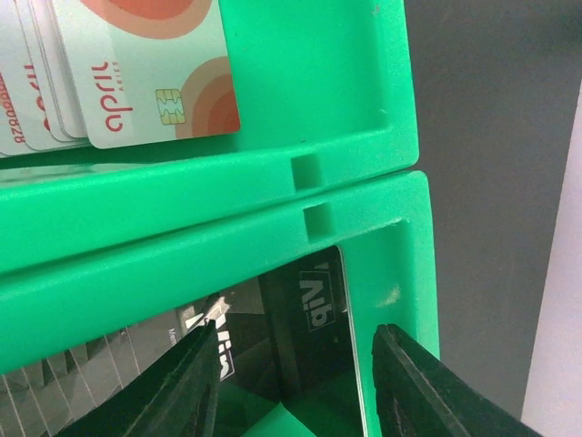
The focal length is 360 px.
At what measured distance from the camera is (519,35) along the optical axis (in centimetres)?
26.9

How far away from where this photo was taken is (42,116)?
9.8 cm

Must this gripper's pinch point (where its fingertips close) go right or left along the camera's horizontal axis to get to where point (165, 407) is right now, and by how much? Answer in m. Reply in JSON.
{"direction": "left", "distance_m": 0.024}

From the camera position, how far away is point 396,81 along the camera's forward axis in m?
0.086

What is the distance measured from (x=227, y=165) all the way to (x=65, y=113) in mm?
66

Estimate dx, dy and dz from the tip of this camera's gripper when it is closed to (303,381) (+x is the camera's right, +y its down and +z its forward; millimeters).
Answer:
(4, 32, 47)

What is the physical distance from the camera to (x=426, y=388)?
0.209 feet

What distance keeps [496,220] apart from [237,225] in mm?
260

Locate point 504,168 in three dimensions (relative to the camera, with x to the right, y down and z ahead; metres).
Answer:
(0.164, -0.038, 0.267)

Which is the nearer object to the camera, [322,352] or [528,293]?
[322,352]

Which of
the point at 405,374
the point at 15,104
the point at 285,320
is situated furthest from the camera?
the point at 285,320

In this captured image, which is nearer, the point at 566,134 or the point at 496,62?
the point at 496,62

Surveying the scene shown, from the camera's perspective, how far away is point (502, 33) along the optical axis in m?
0.254

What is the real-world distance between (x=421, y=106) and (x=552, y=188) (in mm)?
200

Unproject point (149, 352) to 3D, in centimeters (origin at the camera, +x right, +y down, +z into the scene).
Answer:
(-4.9, 4.8, 12.7)

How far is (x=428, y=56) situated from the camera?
209mm

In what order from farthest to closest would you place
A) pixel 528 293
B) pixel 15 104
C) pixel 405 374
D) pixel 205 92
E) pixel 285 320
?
pixel 528 293, pixel 285 320, pixel 205 92, pixel 15 104, pixel 405 374

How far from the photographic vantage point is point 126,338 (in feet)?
0.400

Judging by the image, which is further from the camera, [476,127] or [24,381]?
[476,127]

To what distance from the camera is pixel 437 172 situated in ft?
0.727

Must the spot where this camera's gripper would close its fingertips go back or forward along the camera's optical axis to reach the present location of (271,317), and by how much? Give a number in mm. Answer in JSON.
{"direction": "forward", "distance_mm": 56}

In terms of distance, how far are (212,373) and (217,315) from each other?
47mm

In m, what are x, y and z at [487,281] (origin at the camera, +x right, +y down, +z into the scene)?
(0.152, 0.047, 0.267)

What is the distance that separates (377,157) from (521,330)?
30.6cm

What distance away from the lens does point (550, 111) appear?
0.306 meters

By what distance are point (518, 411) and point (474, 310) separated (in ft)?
0.452

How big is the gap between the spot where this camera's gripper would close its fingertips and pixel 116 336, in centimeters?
6.6
